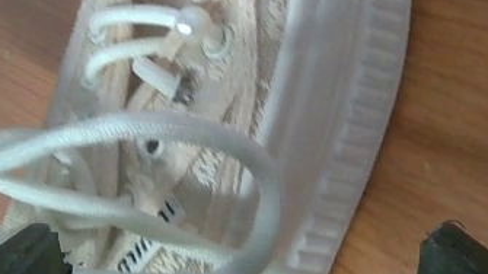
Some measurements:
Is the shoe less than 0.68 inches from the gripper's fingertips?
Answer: No.
